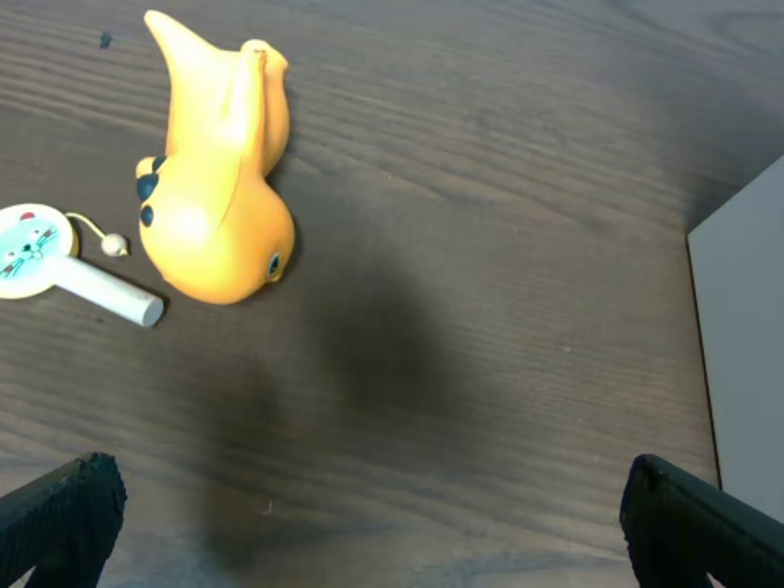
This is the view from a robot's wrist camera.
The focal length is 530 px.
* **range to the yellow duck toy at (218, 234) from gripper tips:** 5.7 inches
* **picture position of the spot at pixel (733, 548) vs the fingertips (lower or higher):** Lower
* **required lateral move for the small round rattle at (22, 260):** Left
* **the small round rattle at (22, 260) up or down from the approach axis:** Down
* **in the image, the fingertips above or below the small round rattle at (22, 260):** Below
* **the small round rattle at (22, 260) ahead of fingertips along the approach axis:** 6.4 inches
